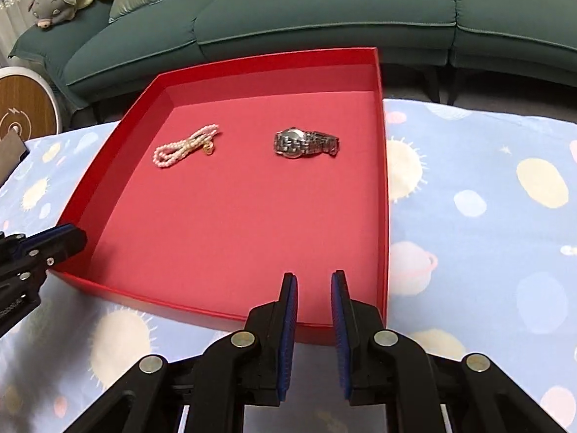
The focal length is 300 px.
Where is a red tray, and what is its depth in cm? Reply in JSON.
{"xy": [198, 241], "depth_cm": 20.7}
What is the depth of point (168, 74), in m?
0.287
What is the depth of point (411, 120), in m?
0.251
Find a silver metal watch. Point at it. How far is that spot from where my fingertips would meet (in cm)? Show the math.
Where the fingertips would meet: at (315, 285), depth ≈ 12.9 cm
Silver metal watch: at (291, 143), depth ≈ 23.5 cm
Forward = object depth − fingertip depth = 23.5 − 12.9 = 10.6 cm
Right of the fingertips ≈ -1.8 cm
Down from the fingertips ≈ -8.2 cm
Straight-line distance = √(forward² + right² + down²) = √(10.6² + (-1.8)² + (-8.2)²) = 13.5 cm
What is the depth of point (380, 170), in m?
0.205
